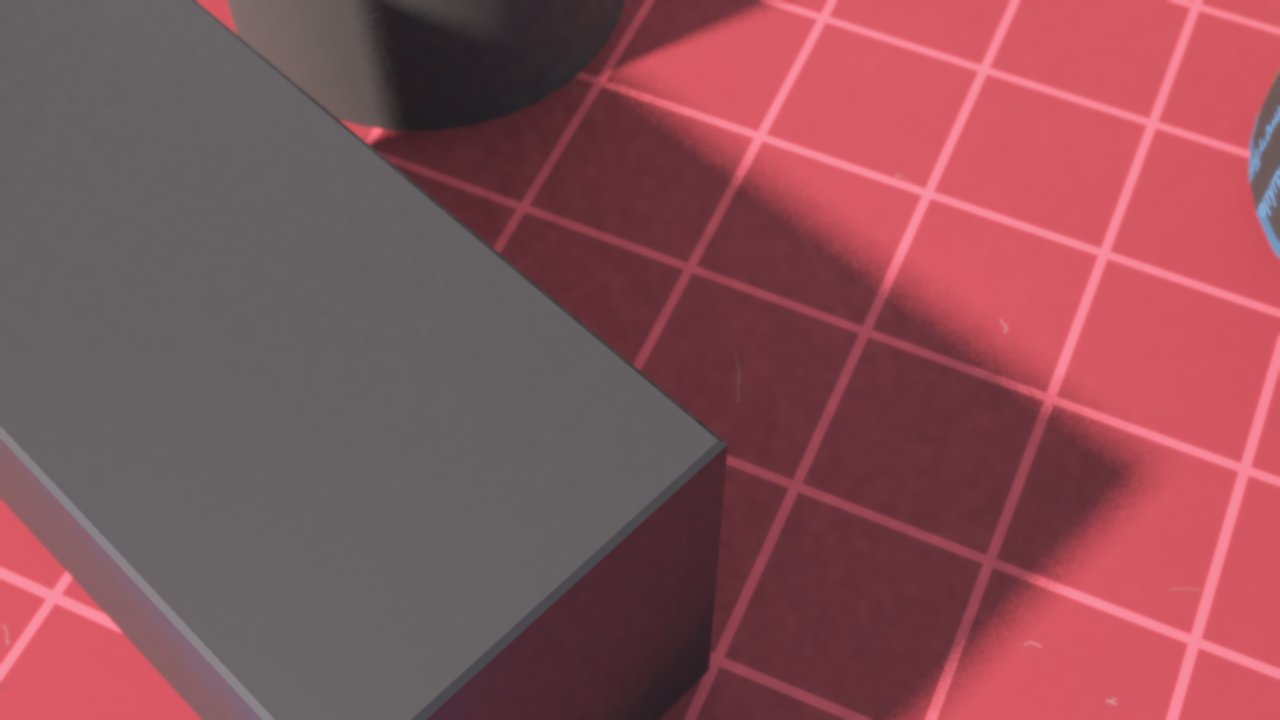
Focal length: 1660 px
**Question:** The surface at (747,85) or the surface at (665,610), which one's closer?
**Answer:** the surface at (665,610)

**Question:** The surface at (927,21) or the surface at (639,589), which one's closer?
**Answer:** the surface at (639,589)

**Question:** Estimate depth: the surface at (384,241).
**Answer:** 19.9 centimeters

